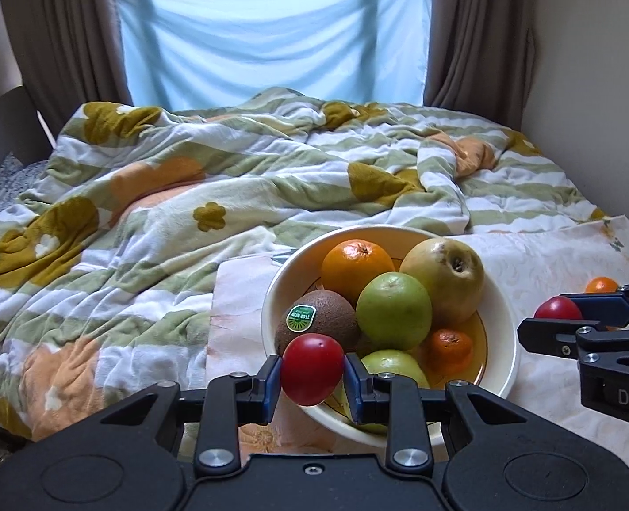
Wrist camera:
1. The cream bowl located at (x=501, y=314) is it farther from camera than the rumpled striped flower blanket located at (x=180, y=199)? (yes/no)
no
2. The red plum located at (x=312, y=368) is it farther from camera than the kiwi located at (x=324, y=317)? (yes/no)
no
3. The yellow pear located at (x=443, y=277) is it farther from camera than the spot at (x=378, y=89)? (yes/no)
no
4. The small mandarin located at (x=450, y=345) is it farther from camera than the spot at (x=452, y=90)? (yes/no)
no
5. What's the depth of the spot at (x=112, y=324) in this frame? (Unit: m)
approx. 0.475 meters
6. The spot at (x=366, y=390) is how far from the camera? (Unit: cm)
approx. 10.1 centimeters
